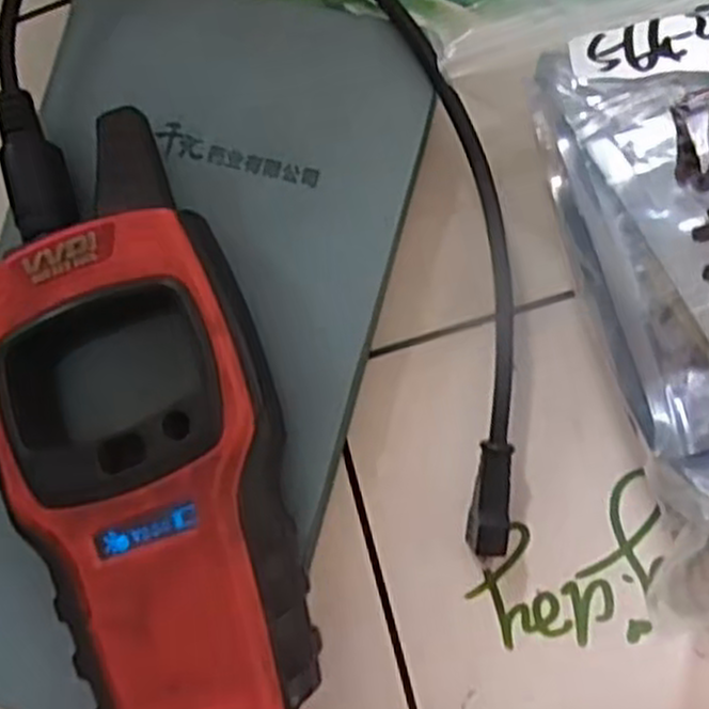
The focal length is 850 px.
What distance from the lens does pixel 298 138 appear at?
0.651 feet

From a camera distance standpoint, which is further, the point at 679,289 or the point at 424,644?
the point at 424,644

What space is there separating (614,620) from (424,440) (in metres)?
0.057

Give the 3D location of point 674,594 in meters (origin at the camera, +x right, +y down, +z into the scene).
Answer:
(0.069, 0.052, 0.185)

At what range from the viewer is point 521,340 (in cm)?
19.7

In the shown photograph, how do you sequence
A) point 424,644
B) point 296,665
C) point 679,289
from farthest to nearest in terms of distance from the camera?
1. point 424,644
2. point 296,665
3. point 679,289

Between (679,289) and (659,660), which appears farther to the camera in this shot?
(659,660)

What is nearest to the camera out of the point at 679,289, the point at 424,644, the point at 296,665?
the point at 679,289

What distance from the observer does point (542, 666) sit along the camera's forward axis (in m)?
0.190

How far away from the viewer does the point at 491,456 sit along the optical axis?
0.186m

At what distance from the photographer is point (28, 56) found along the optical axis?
0.207 metres

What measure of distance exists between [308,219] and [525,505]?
82 millimetres

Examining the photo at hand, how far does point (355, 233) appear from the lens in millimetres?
192

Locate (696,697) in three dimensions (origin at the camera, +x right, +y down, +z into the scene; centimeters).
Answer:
(7.3, 7.3, 18.1)

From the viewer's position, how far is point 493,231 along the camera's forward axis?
0.609 ft

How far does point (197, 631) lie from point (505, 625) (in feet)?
0.224

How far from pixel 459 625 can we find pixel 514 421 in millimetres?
48

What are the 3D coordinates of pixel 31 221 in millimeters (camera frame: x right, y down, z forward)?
(-74, -30, 196)

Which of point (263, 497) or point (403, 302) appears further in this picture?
point (403, 302)

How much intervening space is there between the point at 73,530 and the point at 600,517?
0.372 ft

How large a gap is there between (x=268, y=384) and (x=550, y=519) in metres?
0.070

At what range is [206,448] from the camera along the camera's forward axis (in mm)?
176

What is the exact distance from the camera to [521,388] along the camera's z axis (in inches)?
7.74
